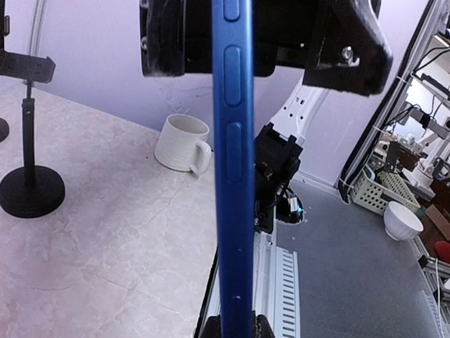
[request] Determine if the end effector, advanced 100 millimetres along its pointing direction, would still be short of the empty black phone stand located at (29, 189).
1: No
2: Yes
[reply] 2
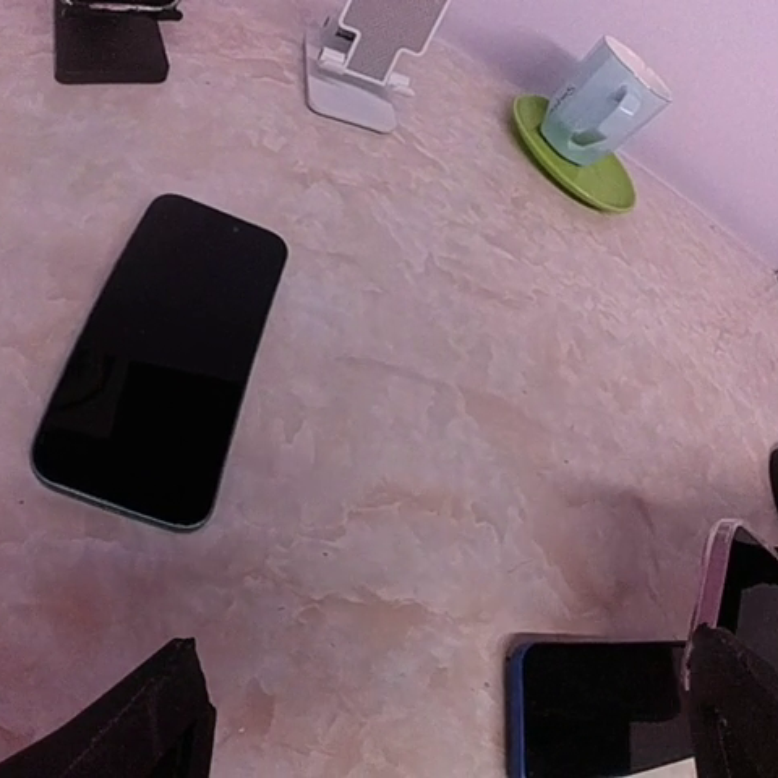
[request] Determine if the end effector, advanced 140 millimetres along its pointing direction, would still be short of the cased phone located at (751, 592).
1: No
2: Yes
[reply] 1
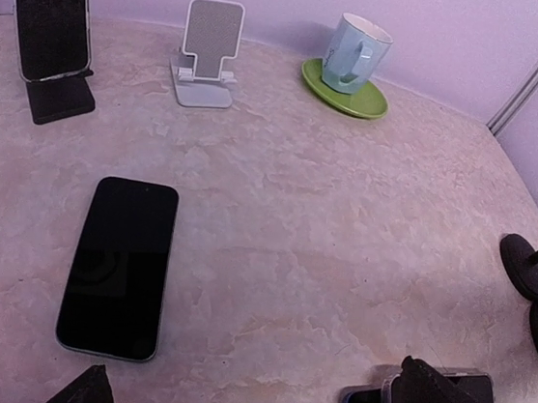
[request] Determine if the end effector, advanced 90 millimetres along its pointing direction, would still be short of the lone phone located at (120, 265).
1: No
2: Yes
[reply] 2
